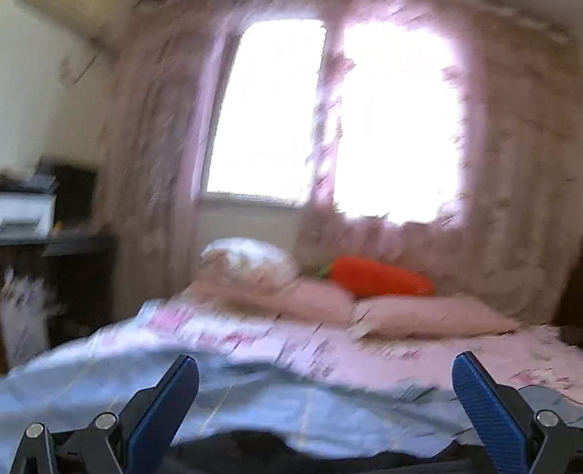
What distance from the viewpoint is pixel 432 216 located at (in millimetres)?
1379

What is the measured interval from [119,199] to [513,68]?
248.2cm

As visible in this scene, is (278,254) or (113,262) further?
(113,262)

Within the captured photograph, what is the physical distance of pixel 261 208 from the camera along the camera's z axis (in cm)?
157.1

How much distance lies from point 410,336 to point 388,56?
4.665ft

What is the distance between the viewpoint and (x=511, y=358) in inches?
29.57

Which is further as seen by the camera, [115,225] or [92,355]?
[115,225]

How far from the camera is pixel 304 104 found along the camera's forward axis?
152.8cm

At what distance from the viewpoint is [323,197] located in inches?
57.49

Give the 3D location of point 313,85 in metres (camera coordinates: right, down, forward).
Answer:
(0.097, -0.834, 1.512)

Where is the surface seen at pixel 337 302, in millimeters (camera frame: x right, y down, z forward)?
(181, 259, 1160)

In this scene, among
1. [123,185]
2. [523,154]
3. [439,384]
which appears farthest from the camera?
[123,185]

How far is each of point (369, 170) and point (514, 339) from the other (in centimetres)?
102.2

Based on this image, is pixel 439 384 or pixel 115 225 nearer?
pixel 439 384

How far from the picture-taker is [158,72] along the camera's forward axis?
61.87 inches

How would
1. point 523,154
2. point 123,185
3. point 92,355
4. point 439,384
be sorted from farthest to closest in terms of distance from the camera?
point 123,185
point 523,154
point 439,384
point 92,355

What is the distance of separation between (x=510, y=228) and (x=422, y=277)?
0.581 m

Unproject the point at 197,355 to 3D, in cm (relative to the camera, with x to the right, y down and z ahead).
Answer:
(-22.6, 26.9, 64.1)

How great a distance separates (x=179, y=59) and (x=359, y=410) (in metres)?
1.962

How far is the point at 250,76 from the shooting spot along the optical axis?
1.589 metres

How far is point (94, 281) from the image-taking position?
1.515 meters

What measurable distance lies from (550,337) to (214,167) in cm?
193.8

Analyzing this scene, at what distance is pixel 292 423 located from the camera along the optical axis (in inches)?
18.01
